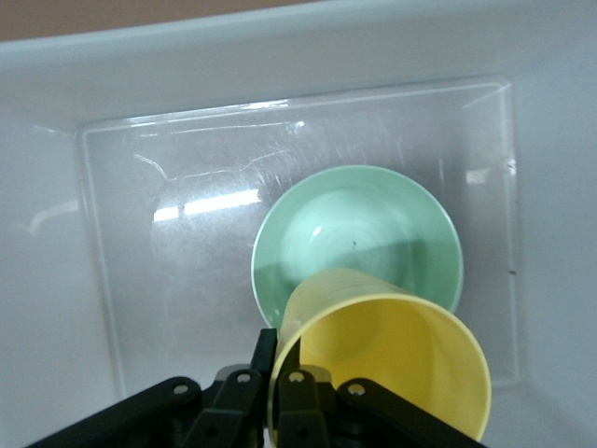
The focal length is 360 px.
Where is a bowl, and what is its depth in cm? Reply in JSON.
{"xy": [364, 234], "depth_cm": 25.2}
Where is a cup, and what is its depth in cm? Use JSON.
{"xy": [392, 364], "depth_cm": 18.8}
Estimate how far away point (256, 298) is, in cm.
23.9
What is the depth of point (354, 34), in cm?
16.7
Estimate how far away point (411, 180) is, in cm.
22.6
